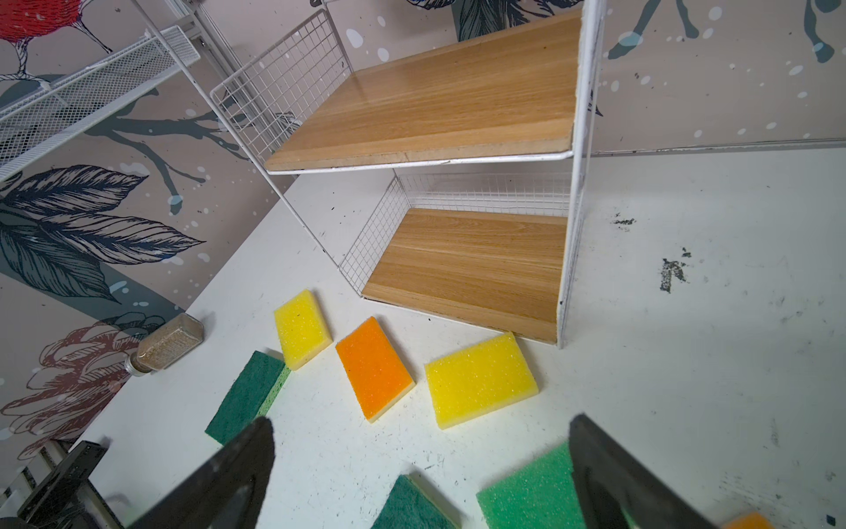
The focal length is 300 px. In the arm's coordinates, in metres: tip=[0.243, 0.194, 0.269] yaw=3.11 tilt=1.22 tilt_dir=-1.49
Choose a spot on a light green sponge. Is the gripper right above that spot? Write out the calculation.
Light green sponge: at (527, 497)
Going straight down, the gripper lands at: (499, 505)
Offset right in the picture ≈ 0.025 m
Offset up in the picture ≈ 0.005 m
Picture right, in the arm's axes = (cos(yaw), sin(yaw)) = (cos(3.11), sin(3.11)) = (-1.000, 0.032)
Picture up, in the arm's axes = (-sin(yaw), cos(yaw)) = (-0.032, -1.000)
Move = offset right * picture right + offset up * picture up = 0.025 * (-1.000, 0.032) + 0.005 * (-0.032, -1.000) = (-0.025, -0.004) m
New position = tip + move = (0.243, 0.194) + (-0.025, -0.004) = (0.218, 0.190) m
Length of the move = sqrt((-0.025)^2 + (-0.004)^2) = 0.025 m
Lined up (within 0.02 m)? 0.025 >= 0.02, so no
